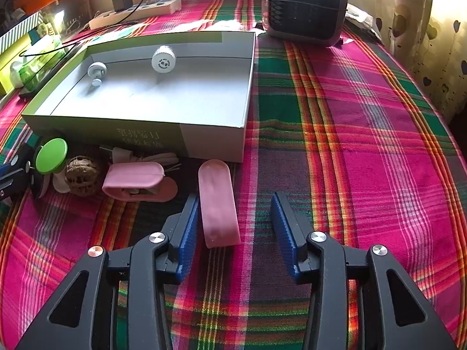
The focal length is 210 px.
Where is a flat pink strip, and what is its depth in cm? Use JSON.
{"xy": [217, 205], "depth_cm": 10.5}
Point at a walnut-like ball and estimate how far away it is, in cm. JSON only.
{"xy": [80, 176], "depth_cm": 11.3}
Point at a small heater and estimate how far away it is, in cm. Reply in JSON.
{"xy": [305, 6], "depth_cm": 21.8}
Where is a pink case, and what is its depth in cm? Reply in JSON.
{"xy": [136, 179], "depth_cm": 11.1}
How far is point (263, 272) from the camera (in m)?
0.100
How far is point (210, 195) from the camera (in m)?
0.107
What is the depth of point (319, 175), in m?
0.138
